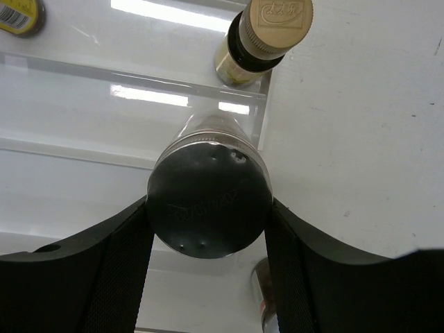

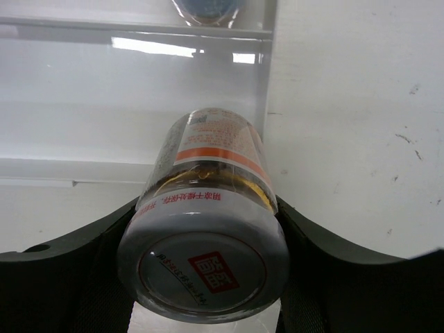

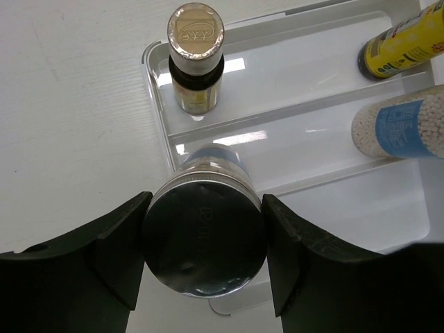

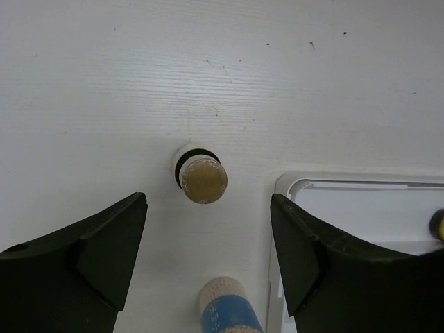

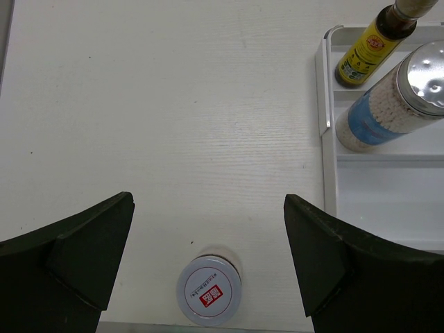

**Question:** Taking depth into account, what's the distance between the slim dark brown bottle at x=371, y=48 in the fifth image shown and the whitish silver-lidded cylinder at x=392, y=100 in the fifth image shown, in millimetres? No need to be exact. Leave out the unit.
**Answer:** 88

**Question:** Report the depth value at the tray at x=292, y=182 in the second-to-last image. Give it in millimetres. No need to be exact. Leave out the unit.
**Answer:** 290

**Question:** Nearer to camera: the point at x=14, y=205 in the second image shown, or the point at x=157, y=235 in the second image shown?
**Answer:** point at x=157, y=235 in the second image shown

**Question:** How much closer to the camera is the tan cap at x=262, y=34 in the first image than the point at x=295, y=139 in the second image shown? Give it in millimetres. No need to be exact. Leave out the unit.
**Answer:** 110

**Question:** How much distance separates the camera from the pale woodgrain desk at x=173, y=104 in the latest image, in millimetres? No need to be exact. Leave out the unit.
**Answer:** 387

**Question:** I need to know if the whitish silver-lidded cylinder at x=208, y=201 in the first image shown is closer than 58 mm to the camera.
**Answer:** no

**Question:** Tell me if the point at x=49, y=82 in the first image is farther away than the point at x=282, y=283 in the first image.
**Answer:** yes

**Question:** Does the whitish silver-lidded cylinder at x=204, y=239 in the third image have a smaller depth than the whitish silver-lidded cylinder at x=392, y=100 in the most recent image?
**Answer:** yes

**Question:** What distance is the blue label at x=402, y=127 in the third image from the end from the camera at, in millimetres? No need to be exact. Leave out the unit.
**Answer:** 221

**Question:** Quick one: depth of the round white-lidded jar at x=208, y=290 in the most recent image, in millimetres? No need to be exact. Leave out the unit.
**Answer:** 250

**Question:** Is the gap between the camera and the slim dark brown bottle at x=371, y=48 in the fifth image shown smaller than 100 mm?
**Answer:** no

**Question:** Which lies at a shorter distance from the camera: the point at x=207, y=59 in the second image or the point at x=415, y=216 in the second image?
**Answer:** point at x=207, y=59 in the second image

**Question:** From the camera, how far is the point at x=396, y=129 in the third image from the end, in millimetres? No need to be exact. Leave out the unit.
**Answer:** 229

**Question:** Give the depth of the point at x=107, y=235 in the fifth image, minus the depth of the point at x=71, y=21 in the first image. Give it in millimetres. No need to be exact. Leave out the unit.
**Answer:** -124

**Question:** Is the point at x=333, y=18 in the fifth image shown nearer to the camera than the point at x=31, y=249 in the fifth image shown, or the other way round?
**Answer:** point at x=31, y=249 in the fifth image shown

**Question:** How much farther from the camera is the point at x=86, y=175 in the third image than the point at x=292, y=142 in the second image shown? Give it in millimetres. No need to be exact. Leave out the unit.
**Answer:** 69

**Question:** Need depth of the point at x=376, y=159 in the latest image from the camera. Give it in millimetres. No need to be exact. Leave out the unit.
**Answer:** 342

